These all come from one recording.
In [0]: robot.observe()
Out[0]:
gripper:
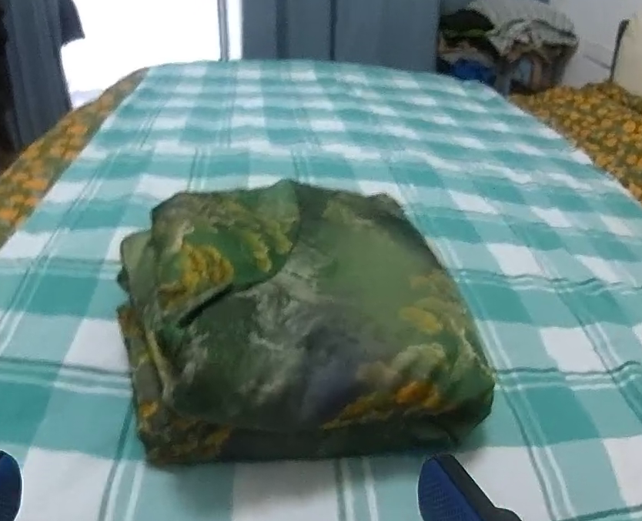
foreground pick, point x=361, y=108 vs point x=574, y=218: point x=574, y=218
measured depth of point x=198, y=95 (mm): 1131
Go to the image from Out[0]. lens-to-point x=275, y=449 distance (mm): 293
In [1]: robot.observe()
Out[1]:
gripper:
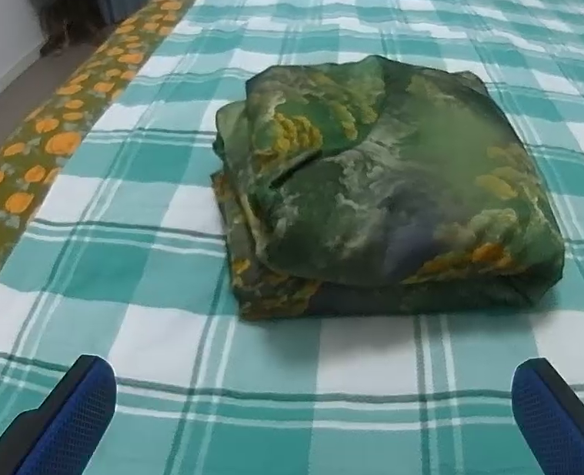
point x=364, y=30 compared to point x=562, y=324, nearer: point x=562, y=324
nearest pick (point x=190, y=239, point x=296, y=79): point x=296, y=79
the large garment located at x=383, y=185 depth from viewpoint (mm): 307
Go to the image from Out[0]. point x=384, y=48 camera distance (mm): 2190
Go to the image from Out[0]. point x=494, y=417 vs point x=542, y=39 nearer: point x=494, y=417
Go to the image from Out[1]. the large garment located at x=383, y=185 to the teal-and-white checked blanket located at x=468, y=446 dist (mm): 179
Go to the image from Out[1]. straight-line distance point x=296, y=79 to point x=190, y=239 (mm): 163
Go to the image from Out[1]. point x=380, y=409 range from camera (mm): 289
